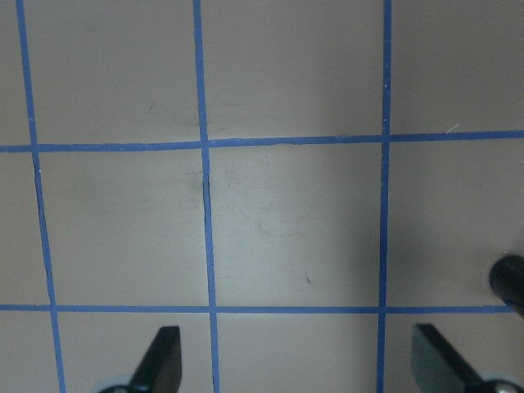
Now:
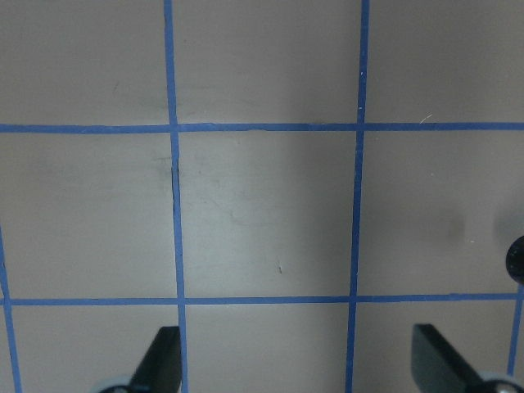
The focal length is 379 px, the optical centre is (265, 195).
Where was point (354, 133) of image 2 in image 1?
[379, 144]
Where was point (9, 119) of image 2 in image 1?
[56, 140]
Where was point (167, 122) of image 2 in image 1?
[198, 138]
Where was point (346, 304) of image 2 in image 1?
[375, 315]
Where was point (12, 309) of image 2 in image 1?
[58, 315]
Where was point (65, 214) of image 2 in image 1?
[105, 227]
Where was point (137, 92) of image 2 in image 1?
[171, 111]
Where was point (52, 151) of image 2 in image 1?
[94, 168]
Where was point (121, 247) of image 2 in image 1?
[156, 257]
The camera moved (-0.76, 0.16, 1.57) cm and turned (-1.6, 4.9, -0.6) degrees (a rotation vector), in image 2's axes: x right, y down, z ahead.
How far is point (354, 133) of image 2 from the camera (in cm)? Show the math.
In image 1: (379, 144)
Lens distortion: small
With the camera's turn undone = (379, 144) rotated by (1.6, -4.9, 0.6) degrees = (345, 135)
Disparity in x = 345 − 354 = -9 px, too small to triangulate
Depth by eye ≈ 49.3 cm
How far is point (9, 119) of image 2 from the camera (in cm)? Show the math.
In image 1: (56, 140)
Lens distortion: small
With the camera's turn undone = (56, 140) rotated by (1.6, -4.9, 0.6) degrees = (11, 123)
Disparity in y = 123 − 119 = 4 px, too small to triangulate
Depth by eye ≈ 48.0 cm
